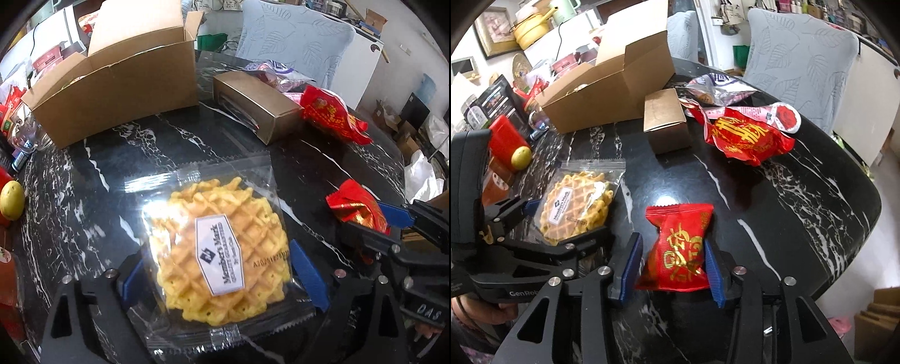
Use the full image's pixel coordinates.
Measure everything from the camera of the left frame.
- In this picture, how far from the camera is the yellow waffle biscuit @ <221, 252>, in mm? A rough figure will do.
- Roughly 82 mm from the viewpoint.
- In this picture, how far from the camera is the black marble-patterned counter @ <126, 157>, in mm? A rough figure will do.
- Roughly 156 mm from the viewpoint.
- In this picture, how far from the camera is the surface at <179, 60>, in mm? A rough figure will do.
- Roughly 137 mm from the viewpoint.
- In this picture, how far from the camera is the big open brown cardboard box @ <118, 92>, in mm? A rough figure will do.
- Roughly 141 mm from the viewpoint.
